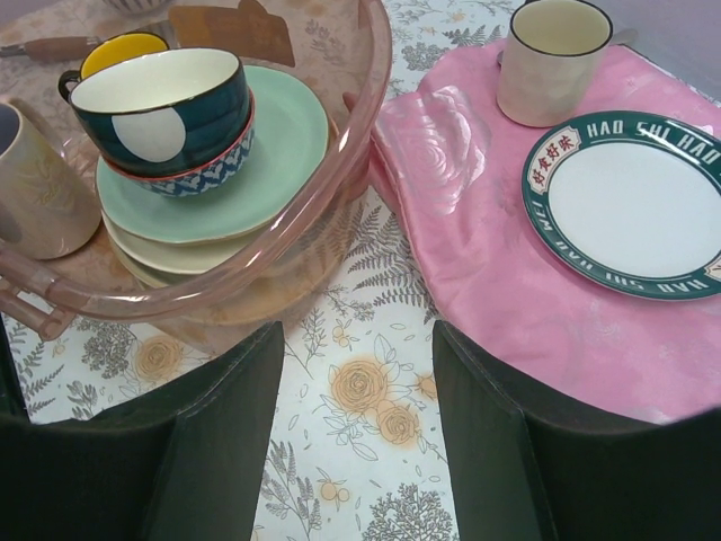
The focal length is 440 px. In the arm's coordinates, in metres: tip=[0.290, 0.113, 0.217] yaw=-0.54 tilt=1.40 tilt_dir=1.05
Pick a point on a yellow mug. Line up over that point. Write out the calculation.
Yellow mug: at (124, 47)
Spot straight below the gripper: (377, 439)
Error right in the picture ≈ -0.245 m
Error up in the picture ≈ 0.354 m
Picture right, in the arm's axes = (cos(yaw), sin(yaw)) = (cos(-0.54), sin(-0.54)) = (0.858, -0.514)
Picture up, in the arm's axes = (-sin(yaw), cos(yaw)) = (0.514, 0.858)
Move = error right · picture right + error up · picture up = -0.245 · (0.858, -0.514) + 0.354 · (0.514, 0.858) = (-0.028, 0.430) m
Goal = tip + move = (0.290, 0.113) + (-0.028, 0.430) = (0.262, 0.543) m
Distance to move = √((-0.028)² + 0.430²) = 0.431 m
Already lined up (within 0.02 m)? 0.431 ≥ 0.02, so no
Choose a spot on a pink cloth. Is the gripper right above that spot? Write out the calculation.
Pink cloth: at (637, 357)
Spot straight below the gripper: (377, 439)
Error right in the picture ≈ 0.198 m
Error up in the picture ≈ 0.055 m
Picture right, in the arm's axes = (cos(yaw), sin(yaw)) = (cos(-0.54), sin(-0.54)) = (0.858, -0.514)
Picture up, in the arm's axes = (-sin(yaw), cos(yaw)) = (0.514, 0.858)
Move = error right · picture right + error up · picture up = 0.198 · (0.858, -0.514) + 0.055 · (0.514, 0.858) = (0.198, -0.055) m
Goal = tip + move = (0.290, 0.113) + (0.198, -0.055) = (0.488, 0.058) m
Distance to move = √(0.198² + (-0.055)²) = 0.205 m
Lined up (within 0.02 m)? 0.205 ≥ 0.02, so no
